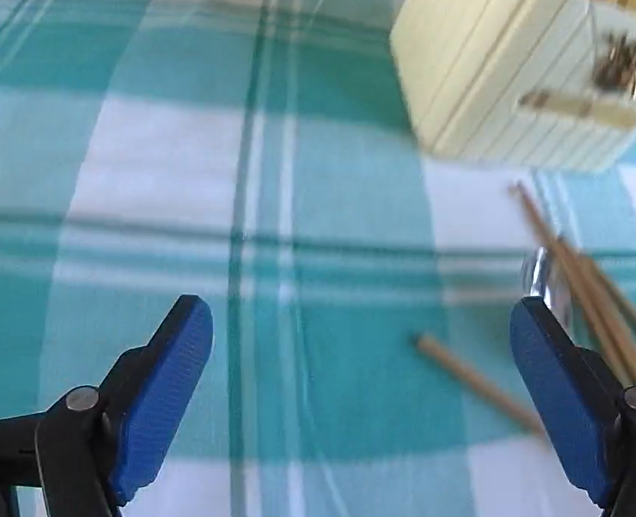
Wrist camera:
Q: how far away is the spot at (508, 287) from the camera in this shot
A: 230mm
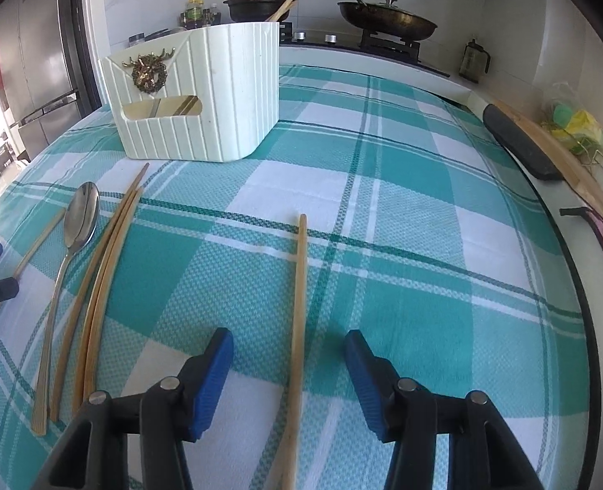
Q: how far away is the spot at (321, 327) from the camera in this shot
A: 126mm
